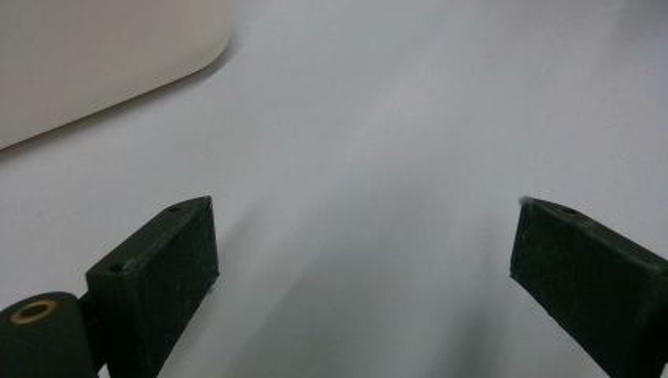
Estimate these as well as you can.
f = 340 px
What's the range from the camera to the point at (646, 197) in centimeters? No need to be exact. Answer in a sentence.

It's 13 centimetres away.

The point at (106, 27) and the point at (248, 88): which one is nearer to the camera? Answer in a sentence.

That's the point at (106, 27).

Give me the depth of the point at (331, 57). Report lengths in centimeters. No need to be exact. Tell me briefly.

Around 19 centimetres.

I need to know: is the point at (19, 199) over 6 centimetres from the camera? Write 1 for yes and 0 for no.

1

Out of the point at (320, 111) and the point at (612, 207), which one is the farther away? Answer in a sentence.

The point at (320, 111) sits farther back.

